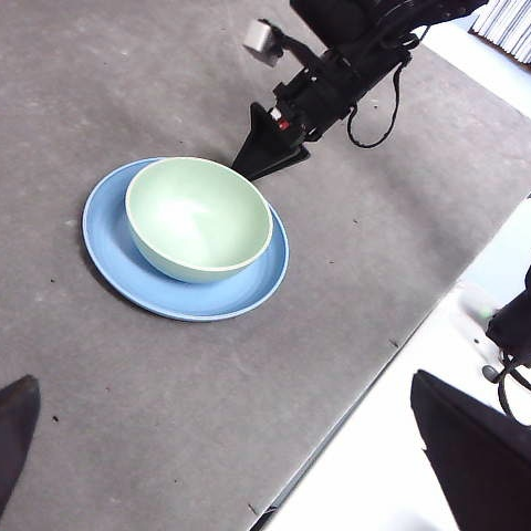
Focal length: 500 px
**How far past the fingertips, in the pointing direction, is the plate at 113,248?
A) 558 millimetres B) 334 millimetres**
B

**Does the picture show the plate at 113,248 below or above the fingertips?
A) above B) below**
A

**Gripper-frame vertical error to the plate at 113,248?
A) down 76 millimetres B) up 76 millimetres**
A

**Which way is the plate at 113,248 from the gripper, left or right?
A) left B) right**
A

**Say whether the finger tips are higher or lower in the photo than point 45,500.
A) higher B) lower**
A

